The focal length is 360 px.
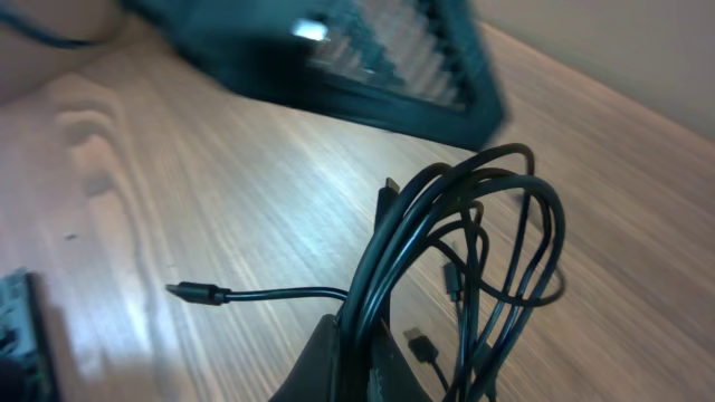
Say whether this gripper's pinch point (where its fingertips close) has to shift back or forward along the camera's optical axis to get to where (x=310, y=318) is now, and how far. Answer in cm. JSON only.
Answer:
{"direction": "forward", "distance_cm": 27.7}

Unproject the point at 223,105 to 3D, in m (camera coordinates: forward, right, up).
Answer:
(0.561, -0.202, 0.147)

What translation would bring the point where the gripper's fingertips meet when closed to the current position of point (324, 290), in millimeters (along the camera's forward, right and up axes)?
(287, -31, -61)

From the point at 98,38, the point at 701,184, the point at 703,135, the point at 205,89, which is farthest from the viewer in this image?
the point at 98,38

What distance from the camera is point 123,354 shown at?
1.230 feet

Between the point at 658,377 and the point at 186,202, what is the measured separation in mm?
528

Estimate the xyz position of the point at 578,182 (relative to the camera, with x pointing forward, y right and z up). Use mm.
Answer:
(418, 260, 20)

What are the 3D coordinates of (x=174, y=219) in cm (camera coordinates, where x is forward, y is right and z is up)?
(45.8, -22.7, -2.5)

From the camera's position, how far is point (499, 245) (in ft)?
1.28

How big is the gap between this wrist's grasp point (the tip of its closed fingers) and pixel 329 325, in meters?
0.01

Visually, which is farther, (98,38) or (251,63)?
(98,38)

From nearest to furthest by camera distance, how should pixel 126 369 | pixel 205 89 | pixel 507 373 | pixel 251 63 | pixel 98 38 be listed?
pixel 251 63 < pixel 507 373 < pixel 126 369 < pixel 205 89 < pixel 98 38

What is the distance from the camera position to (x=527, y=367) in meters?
0.33

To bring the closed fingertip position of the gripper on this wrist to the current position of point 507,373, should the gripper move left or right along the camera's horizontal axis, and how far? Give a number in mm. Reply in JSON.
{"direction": "right", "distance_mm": 139}

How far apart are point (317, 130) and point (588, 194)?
34.5cm

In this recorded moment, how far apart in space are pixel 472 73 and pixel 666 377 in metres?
0.37

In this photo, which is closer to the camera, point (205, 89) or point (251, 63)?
point (251, 63)

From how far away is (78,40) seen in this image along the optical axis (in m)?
0.65

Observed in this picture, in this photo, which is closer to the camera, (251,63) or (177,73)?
(251,63)

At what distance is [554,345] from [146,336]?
1.340 ft

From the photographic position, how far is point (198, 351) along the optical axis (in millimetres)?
367

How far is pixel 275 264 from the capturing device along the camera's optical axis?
409mm

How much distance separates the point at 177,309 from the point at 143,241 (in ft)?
0.36

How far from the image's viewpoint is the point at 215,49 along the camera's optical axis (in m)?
0.07

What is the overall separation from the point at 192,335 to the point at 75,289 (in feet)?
0.56

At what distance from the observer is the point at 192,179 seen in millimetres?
489

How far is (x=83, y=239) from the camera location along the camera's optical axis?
1.506 feet
